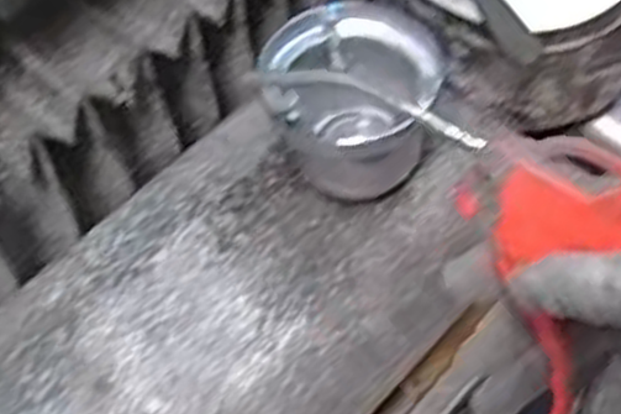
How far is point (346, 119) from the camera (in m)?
0.51
